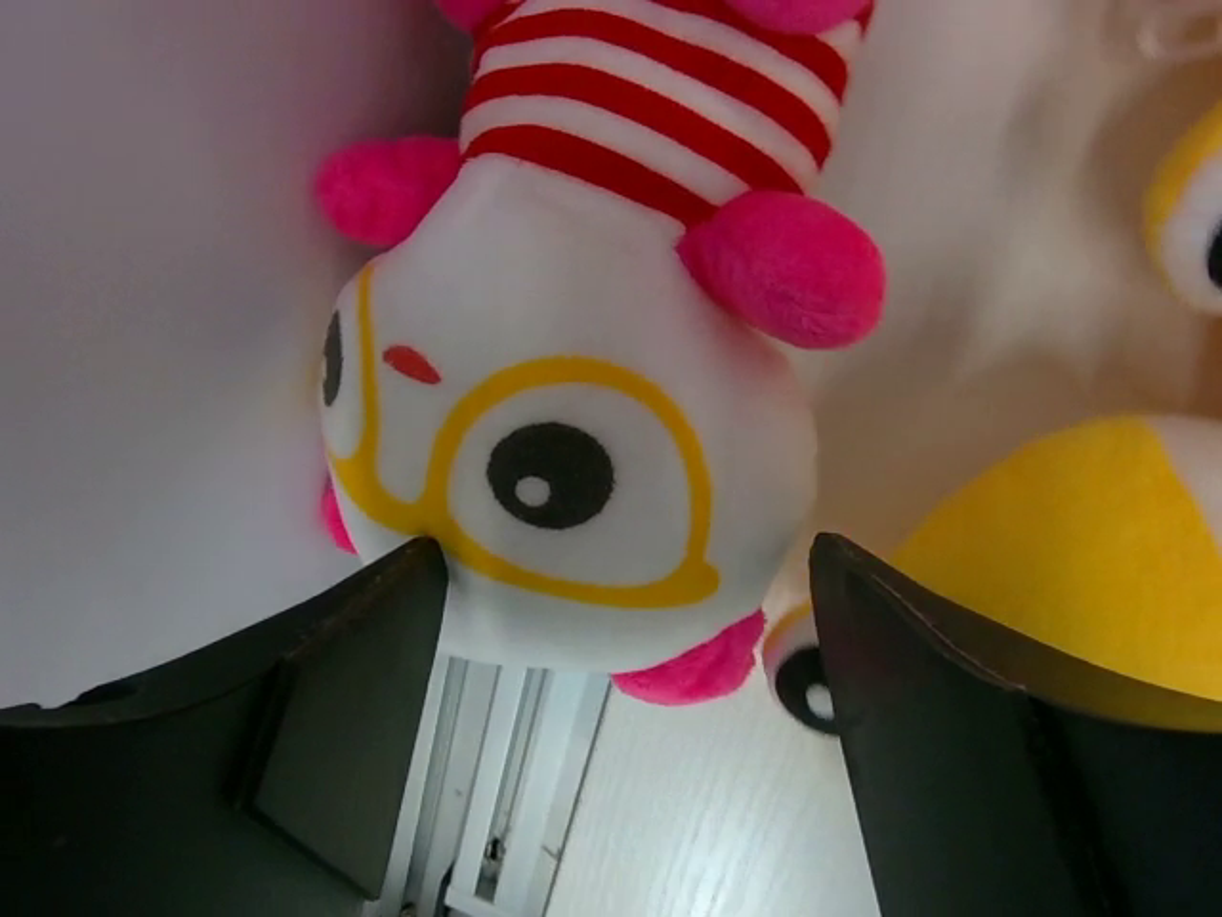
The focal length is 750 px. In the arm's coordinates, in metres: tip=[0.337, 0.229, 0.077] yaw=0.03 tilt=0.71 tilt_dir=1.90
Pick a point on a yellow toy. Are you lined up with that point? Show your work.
Yellow toy: pixel (1070, 554)
Where the gripper would land if lowered vertically: (625, 555)
Error right in the image ≈ 0.077 m
Error up in the image ≈ 0.009 m
Image right, in the arm's axes = (cos(yaw), sin(yaw)) = (cos(0.03), sin(0.03)) = (1.000, 0.030)
Image up, in the arm's axes = (-sin(yaw), cos(yaw)) = (-0.030, 1.000)
Move = error right * image right + error up * image up = 0.077 * (1.000, 0.030) + 0.009 * (-0.030, 1.000) = (0.077, 0.011) m
Target = tip + move = (0.337, 0.229) + (0.077, 0.011) = (0.414, 0.240) m
Length of the move = sqrt(0.077^2 + 0.011^2) = 0.078 m
Lined up (within 0.02 m)? 0.078 >= 0.02, so no
